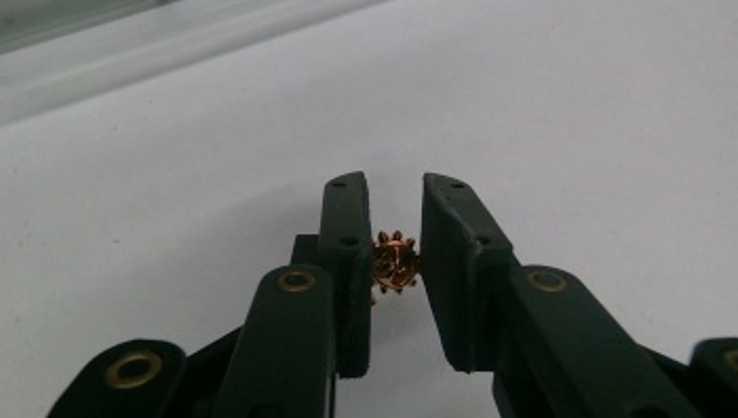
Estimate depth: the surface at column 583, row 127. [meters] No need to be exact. 0.15
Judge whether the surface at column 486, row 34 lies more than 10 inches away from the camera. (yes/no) No
